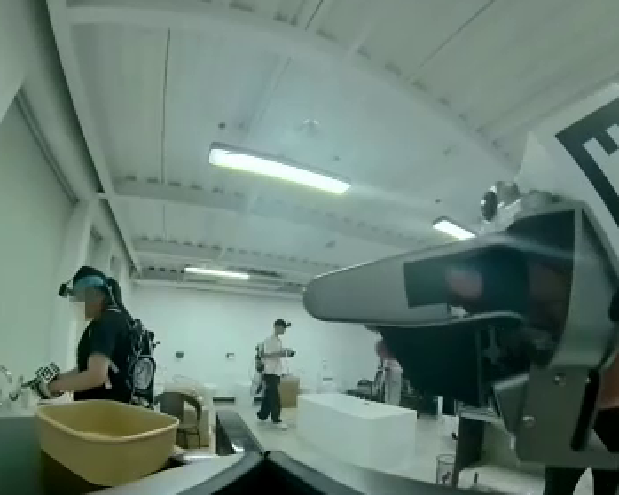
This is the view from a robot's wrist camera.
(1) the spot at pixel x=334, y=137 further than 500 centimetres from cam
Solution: No
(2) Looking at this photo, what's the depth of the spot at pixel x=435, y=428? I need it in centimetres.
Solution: 340.4 centimetres
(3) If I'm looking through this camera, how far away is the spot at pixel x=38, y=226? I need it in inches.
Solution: 59.8 inches
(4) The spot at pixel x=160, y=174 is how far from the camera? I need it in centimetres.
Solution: 259.8 centimetres
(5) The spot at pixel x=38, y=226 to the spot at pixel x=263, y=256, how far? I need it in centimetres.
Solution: 345.3 centimetres
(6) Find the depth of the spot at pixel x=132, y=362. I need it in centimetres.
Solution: 100.2 centimetres
